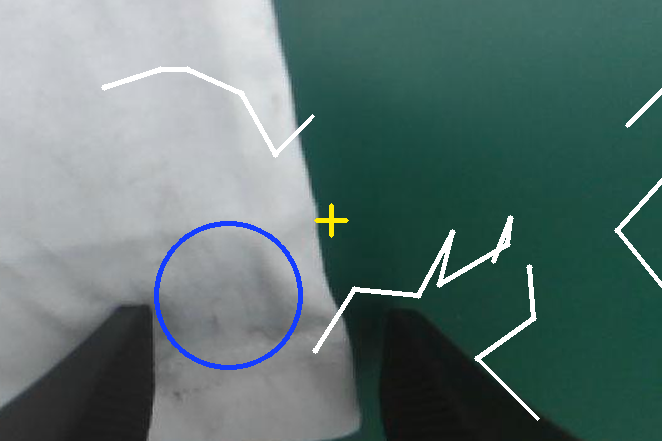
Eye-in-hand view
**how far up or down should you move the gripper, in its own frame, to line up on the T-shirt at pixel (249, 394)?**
0.4 inches down

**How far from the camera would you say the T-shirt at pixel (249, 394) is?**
Approx. 5.0 inches

